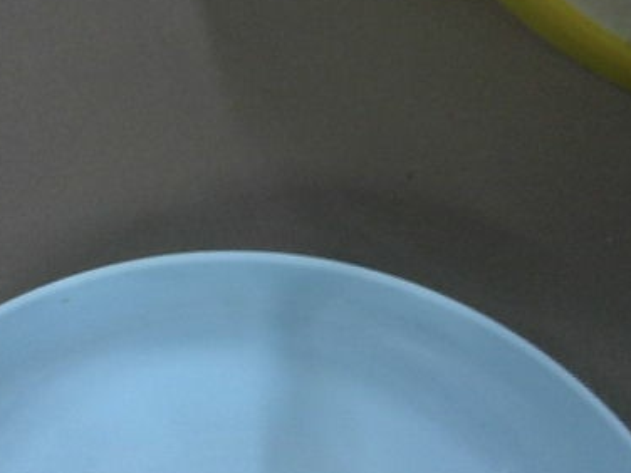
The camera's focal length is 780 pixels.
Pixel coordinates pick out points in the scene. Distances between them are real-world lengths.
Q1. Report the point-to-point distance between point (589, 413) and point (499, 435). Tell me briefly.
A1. ~1.8 cm

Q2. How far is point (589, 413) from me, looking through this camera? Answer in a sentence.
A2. It's about 15.0 cm away.

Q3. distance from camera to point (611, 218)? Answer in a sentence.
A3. I'd estimate 16.9 cm.

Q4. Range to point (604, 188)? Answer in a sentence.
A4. The depth is 16.9 cm.

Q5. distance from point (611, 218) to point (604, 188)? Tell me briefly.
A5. Looks like 0.7 cm.

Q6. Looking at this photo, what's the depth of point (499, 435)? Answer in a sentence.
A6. It's 15.7 cm away.

